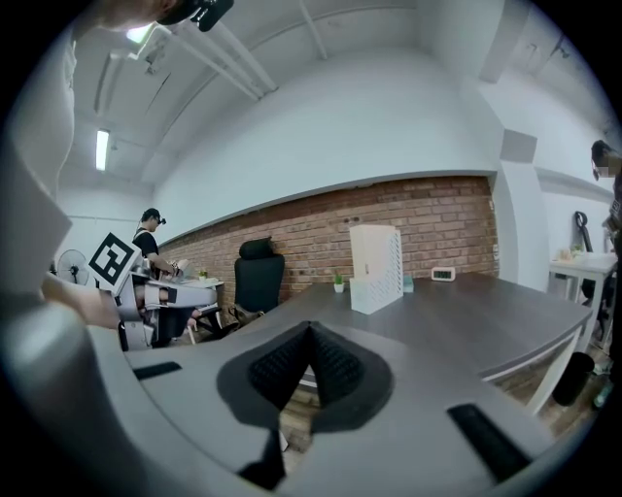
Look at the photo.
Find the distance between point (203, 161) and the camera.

148.7 cm

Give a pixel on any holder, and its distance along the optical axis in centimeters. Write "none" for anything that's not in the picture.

(377, 266), 51.9 cm

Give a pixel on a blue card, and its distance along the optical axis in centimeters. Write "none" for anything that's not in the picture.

none

